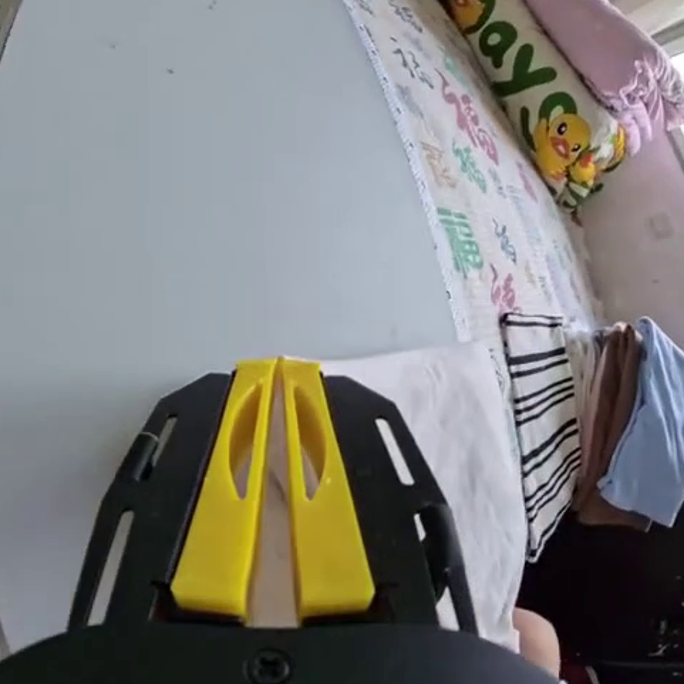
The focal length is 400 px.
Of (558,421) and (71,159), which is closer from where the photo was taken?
(71,159)

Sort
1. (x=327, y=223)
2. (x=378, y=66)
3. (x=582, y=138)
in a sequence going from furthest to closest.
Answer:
(x=582, y=138) > (x=378, y=66) > (x=327, y=223)

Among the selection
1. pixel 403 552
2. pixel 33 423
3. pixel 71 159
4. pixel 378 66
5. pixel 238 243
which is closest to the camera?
pixel 403 552

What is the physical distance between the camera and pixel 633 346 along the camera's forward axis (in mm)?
632

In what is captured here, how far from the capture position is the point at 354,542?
0.069 meters

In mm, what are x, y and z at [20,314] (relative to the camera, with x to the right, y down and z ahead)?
(-141, -13, 139)

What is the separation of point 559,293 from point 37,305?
89.9cm

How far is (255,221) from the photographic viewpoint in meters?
0.249

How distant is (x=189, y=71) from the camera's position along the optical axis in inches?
9.45

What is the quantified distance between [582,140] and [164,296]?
3.609 feet

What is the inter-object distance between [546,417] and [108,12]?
0.701 m

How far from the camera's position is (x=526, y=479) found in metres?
0.481

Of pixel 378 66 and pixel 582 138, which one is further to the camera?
pixel 582 138

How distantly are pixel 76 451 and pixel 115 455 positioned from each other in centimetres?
1.8

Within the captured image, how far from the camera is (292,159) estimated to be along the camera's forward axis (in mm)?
289

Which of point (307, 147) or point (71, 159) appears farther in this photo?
point (307, 147)

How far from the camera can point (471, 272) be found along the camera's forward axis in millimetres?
482

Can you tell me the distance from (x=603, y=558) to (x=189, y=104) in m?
0.925

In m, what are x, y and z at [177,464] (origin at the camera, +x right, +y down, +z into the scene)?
(-0.035, 0.027, 0.078)

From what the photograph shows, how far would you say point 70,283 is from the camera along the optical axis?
0.159 m

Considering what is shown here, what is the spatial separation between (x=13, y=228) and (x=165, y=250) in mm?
82

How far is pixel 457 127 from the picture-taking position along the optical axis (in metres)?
0.609

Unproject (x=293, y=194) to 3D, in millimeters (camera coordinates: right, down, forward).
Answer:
(-33, -108, 280)
